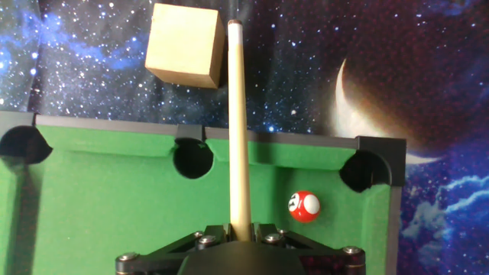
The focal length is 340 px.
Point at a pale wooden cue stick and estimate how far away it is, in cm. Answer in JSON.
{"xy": [240, 212], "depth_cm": 16.7}
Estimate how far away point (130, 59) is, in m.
0.365
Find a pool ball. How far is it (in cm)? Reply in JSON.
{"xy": [304, 207], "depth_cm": 26.8}
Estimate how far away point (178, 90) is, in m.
0.359
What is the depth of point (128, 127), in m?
0.288
